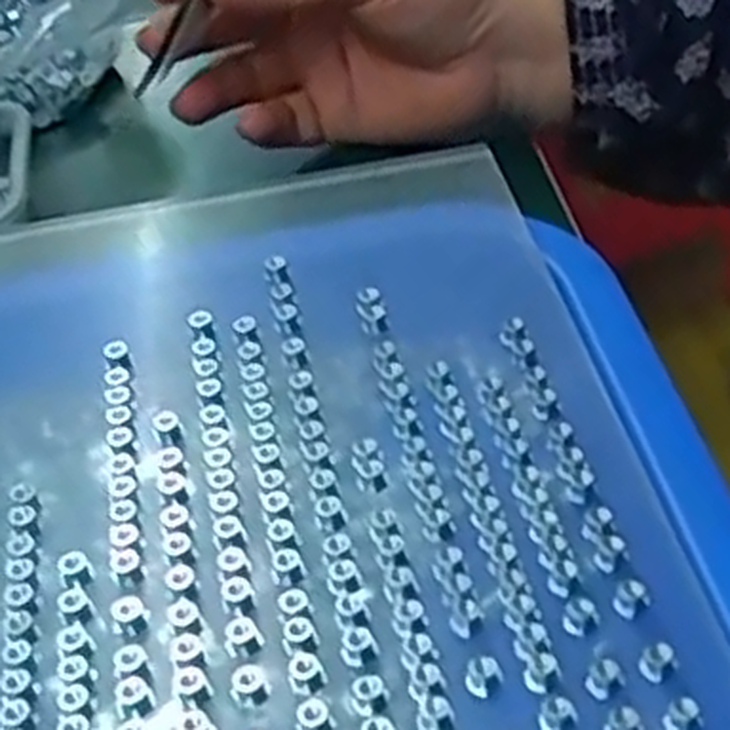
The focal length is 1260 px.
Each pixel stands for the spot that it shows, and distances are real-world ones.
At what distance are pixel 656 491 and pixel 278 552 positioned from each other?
0.079 m

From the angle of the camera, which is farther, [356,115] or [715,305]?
[715,305]

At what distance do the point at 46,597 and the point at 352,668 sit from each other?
0.065 metres

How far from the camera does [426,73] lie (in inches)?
16.26

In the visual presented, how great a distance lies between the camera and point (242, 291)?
1.062ft

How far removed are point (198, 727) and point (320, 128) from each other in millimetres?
253

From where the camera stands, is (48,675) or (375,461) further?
(375,461)

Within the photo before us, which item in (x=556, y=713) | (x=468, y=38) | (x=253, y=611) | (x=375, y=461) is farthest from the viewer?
(x=468, y=38)

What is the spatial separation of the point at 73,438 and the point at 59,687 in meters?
0.106

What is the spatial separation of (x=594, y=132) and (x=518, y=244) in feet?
0.316

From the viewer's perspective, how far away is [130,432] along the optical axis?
0.289 meters

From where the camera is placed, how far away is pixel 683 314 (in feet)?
5.027

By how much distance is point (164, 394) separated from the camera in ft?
0.976

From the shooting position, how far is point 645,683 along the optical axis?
0.229 m

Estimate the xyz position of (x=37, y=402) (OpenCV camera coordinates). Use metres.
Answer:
(-0.086, 0.010, 0.338)

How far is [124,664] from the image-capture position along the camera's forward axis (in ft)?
0.789

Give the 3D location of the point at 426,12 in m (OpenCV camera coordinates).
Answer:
(0.019, -0.111, 0.396)

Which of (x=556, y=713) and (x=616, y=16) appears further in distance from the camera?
(x=616, y=16)

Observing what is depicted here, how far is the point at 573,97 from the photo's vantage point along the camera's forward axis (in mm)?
419

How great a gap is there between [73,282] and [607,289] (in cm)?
14.2

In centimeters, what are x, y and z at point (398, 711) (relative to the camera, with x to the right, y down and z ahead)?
(0.6, 6.2, 22.7)

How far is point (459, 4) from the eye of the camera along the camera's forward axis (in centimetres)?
39.7

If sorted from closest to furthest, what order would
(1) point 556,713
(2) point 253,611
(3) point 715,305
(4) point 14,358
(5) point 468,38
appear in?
(1) point 556,713 < (2) point 253,611 < (4) point 14,358 < (5) point 468,38 < (3) point 715,305
